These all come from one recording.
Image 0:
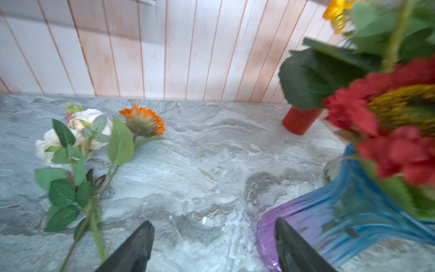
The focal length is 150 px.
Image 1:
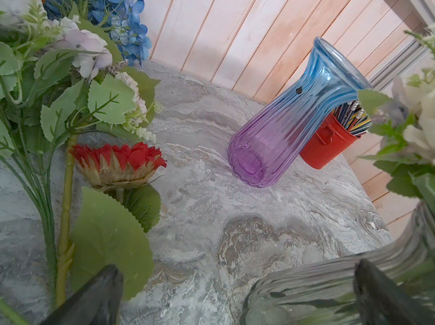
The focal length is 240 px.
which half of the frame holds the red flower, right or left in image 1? left
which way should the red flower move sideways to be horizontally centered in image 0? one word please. left
